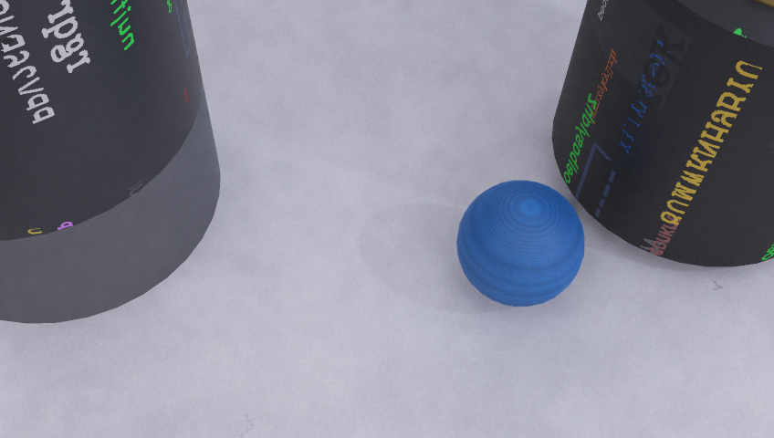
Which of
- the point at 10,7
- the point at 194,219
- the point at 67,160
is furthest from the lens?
the point at 194,219

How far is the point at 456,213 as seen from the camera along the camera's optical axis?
259mm

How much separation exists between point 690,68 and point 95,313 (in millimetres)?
160

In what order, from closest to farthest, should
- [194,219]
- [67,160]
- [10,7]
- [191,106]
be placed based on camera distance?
[10,7], [67,160], [191,106], [194,219]

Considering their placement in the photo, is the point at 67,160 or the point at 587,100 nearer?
the point at 67,160

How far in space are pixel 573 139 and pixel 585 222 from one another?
1.06 inches

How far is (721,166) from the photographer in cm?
21.1

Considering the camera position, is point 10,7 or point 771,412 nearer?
point 10,7

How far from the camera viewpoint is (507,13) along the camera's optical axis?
12.09 inches

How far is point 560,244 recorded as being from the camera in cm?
21.9

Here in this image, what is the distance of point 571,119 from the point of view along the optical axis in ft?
0.805

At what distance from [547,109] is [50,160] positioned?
157mm

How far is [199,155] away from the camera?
23.2 centimetres

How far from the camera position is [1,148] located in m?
0.177

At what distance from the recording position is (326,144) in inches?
10.70

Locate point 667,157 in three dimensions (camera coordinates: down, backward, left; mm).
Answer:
(-15, -216, -68)

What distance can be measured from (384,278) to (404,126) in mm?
55

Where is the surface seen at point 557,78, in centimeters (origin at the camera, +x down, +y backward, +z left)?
(-4.6, -29.0, -5.5)

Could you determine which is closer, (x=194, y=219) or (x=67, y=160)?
(x=67, y=160)

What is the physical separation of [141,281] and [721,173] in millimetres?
149

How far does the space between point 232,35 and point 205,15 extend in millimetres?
13

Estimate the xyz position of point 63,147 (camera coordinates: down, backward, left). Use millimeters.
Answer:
(-15, -185, 67)

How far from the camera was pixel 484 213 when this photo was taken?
224 mm
